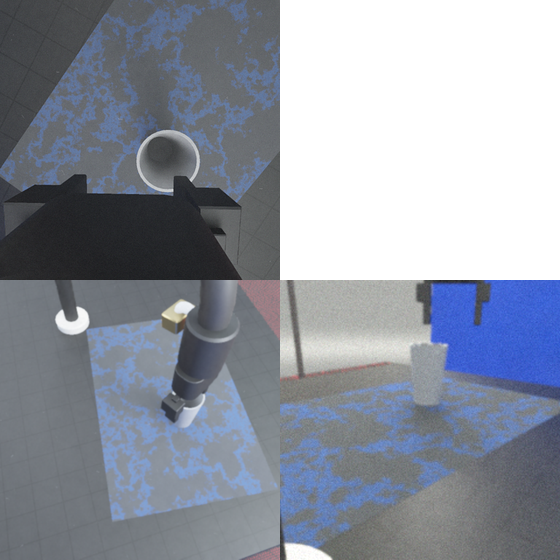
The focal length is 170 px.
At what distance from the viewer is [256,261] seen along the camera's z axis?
0.296m

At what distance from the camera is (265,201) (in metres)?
0.287

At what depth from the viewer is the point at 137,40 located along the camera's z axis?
0.888ft

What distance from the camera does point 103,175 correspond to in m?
0.290

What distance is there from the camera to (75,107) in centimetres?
28.1

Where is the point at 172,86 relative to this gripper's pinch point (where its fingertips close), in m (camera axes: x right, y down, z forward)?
(0.060, -0.125, 0.123)

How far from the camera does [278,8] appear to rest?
262 mm

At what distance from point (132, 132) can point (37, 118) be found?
0.156m

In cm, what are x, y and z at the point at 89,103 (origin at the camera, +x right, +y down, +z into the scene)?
(-8.1, -5.9, 28.0)

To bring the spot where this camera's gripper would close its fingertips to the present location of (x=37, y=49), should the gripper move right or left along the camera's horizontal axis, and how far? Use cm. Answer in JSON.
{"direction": "left", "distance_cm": 15.3}

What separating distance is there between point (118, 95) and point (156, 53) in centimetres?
8.8

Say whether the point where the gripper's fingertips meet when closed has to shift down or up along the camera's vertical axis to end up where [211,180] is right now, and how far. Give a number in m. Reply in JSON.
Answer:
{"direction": "down", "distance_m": 0.024}

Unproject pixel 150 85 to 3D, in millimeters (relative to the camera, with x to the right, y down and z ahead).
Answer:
(17, -86, 276)

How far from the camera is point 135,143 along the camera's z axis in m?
0.284

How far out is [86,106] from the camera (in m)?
0.281

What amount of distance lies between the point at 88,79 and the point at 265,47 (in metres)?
0.277

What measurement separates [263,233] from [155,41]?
35.9 centimetres

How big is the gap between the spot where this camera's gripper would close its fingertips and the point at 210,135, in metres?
0.183

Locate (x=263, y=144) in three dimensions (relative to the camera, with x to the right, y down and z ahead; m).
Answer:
(0.198, 0.008, 0.279)

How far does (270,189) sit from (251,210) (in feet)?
0.149

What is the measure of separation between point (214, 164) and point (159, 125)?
11.0 centimetres

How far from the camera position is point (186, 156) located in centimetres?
21.2
